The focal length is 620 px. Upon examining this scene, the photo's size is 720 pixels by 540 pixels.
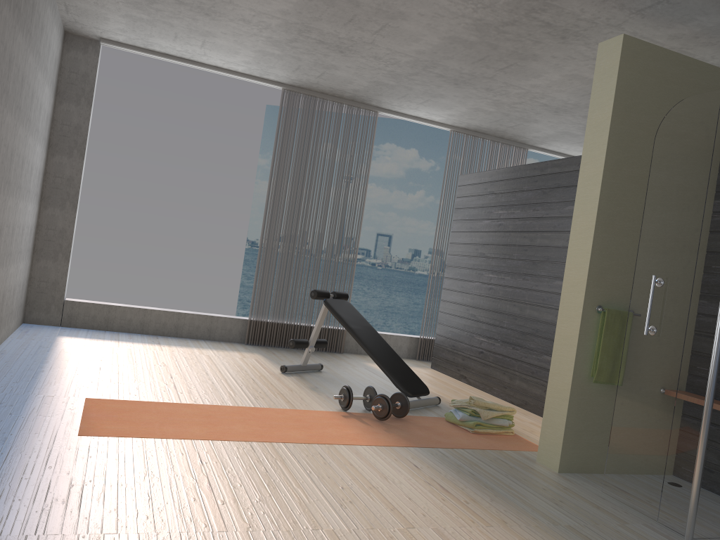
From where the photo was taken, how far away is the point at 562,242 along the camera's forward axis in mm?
5099

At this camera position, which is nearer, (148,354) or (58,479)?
(58,479)

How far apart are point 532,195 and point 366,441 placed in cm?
297

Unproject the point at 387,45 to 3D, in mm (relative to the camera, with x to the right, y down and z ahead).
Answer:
(215, -1786, 4957)

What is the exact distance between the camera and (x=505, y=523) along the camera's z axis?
2664 mm

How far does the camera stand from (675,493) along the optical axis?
2851 millimetres

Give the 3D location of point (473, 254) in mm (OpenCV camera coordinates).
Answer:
(1157, -161, 6351)

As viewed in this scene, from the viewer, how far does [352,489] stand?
280cm

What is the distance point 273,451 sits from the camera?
3.17m

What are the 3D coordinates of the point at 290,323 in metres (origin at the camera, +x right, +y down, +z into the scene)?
(-0.76, 0.58, 6.75)

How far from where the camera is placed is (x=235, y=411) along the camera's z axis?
383cm

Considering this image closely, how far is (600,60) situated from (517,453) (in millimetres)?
2410

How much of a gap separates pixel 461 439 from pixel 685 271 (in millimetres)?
1722

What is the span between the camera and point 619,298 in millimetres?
3620

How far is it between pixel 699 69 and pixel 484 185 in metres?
2.74

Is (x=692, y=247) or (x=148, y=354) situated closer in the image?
(x=692, y=247)

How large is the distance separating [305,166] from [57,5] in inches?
106

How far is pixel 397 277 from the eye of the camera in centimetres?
3618

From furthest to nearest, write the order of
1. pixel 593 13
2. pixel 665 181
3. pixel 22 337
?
pixel 22 337 → pixel 593 13 → pixel 665 181

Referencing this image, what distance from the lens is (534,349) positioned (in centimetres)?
526

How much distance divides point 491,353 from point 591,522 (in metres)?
3.03

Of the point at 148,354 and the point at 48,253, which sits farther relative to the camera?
the point at 48,253

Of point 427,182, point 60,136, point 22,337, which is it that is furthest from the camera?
point 427,182
